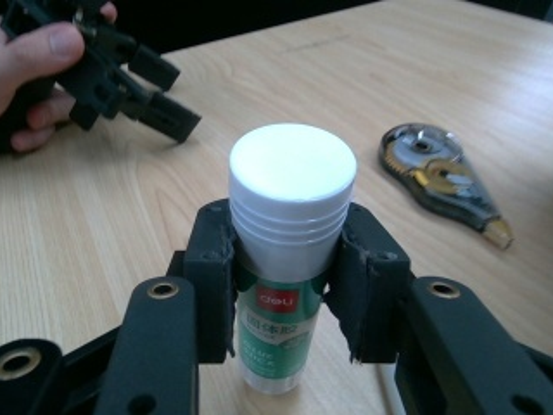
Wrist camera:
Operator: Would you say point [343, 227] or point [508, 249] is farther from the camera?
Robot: Point [508, 249].
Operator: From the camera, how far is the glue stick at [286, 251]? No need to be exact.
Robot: Approx. 80 mm.
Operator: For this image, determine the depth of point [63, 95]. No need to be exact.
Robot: Approx. 262 mm.
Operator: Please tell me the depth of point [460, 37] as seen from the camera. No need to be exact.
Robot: Approx. 415 mm.
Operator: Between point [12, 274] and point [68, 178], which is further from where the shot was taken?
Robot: Point [68, 178].
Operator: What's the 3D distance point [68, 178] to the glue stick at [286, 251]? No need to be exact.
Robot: Approx. 219 mm.
